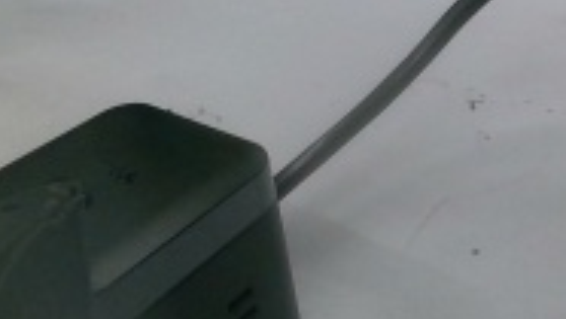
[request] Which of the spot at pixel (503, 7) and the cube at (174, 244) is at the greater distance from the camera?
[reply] The spot at pixel (503, 7)
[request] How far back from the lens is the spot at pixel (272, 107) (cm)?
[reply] 29.0 centimetres
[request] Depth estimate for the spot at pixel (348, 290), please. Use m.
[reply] 0.194 metres
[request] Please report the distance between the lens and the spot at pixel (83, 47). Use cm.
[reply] 38.2 centimetres
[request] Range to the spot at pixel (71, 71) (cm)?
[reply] 35.6 centimetres
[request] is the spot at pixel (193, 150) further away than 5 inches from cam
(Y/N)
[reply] Y
